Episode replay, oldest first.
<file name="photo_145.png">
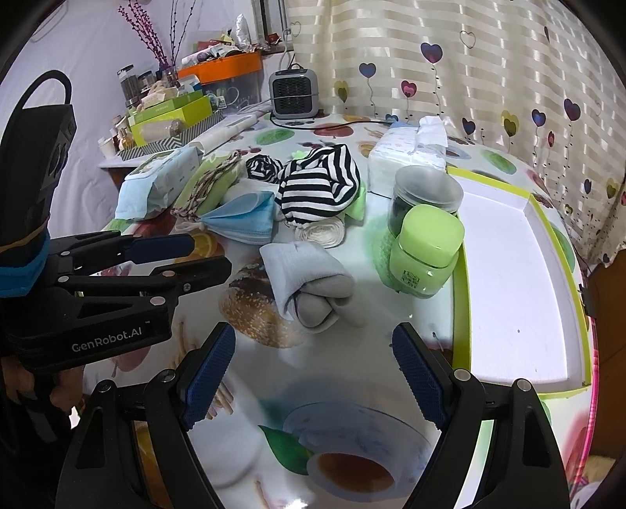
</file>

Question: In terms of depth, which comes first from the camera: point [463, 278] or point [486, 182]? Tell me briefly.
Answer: Should be point [463, 278].

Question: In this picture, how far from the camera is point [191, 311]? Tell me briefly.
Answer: Roughly 19.7 cm.

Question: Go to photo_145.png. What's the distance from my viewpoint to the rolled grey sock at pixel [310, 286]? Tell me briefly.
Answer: It's roughly 15.7 cm from the lens.

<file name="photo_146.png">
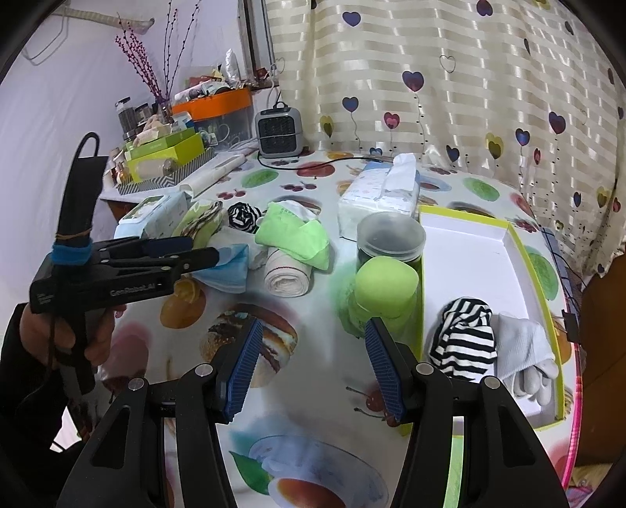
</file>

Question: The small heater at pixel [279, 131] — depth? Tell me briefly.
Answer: Estimated at 53.8 cm.

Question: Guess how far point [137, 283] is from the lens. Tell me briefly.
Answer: About 13.0 cm.

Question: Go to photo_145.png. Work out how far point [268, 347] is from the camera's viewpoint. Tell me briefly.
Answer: The depth is 17.4 cm.

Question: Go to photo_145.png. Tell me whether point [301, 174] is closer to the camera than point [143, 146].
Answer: yes

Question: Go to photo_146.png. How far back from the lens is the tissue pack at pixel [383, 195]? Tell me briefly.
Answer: I'd estimate 25.4 cm.

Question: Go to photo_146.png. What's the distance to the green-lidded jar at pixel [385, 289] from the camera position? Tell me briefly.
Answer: About 17.3 cm.

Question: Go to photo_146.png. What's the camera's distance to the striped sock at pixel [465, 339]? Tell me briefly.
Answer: 15.4 cm or so.

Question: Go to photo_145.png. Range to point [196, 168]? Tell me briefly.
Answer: Close to 36.4 cm.

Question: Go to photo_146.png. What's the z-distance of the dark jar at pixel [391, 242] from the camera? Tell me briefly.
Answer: The camera is 21.2 cm from the dark jar at pixel [391, 242].

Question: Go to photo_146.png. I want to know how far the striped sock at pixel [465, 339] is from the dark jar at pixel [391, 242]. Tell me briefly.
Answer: Roughly 10.9 cm.

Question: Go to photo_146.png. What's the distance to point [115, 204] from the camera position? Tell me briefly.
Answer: The camera is 84.8 cm from point [115, 204].

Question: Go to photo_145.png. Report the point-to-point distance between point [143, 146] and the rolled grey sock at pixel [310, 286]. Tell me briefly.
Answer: Around 72.4 cm.

